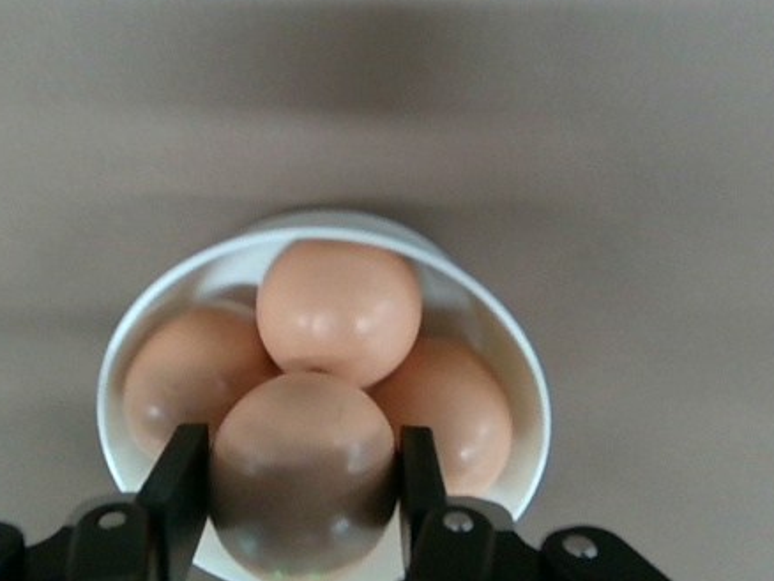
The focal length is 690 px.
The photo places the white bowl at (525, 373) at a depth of 180 mm.
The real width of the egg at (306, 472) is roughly 38 mm.
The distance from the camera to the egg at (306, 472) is 134 mm.
